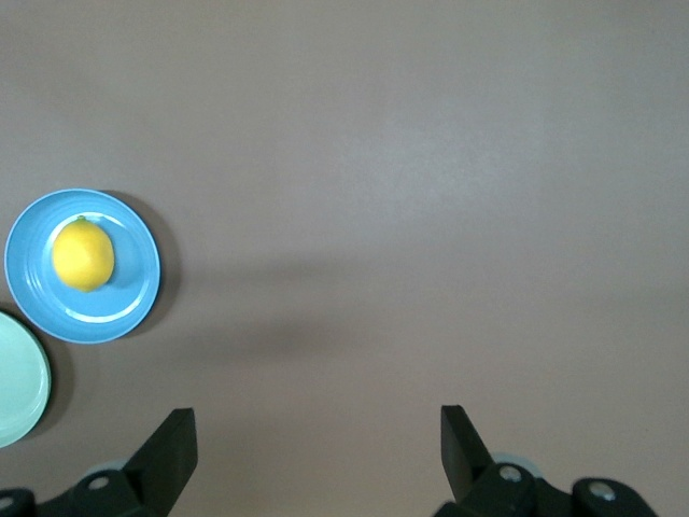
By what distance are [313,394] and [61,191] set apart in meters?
0.407

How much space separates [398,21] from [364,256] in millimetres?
290

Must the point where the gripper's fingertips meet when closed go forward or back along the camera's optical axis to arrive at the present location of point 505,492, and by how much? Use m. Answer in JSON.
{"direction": "back", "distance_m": 0.067}

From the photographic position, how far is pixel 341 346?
1.806 feet

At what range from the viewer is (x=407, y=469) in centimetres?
56.9

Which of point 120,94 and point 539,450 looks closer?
point 120,94

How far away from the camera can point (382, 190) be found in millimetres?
525

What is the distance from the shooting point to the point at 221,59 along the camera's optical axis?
20.12 inches

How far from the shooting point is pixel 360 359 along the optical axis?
1.811ft

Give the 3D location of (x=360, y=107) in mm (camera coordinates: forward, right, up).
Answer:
(514, 16, 189)

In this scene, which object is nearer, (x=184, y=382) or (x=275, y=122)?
(x=275, y=122)

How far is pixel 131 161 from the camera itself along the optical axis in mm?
528

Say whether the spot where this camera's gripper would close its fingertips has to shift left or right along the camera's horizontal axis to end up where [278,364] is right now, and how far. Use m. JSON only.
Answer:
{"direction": "left", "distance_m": 0.081}

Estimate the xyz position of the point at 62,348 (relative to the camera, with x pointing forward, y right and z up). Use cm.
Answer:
(56.0, -38.6, -12.0)

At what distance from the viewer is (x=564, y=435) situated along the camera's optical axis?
1.831ft

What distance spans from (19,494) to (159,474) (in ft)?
0.105

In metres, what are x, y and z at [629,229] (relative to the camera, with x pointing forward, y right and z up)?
(0.524, 0.358, 0.038)

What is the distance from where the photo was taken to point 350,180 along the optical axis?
52.5 cm

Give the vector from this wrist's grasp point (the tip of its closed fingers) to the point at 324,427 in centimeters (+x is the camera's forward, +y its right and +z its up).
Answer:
(40.1, -2.0, -16.7)

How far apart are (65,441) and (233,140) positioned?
0.477 meters

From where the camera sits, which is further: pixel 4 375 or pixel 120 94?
pixel 4 375

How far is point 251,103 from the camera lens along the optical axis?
516mm

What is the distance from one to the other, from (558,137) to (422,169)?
0.172 meters

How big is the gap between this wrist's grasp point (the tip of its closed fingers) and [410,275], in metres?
0.386

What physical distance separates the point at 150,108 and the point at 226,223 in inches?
6.77
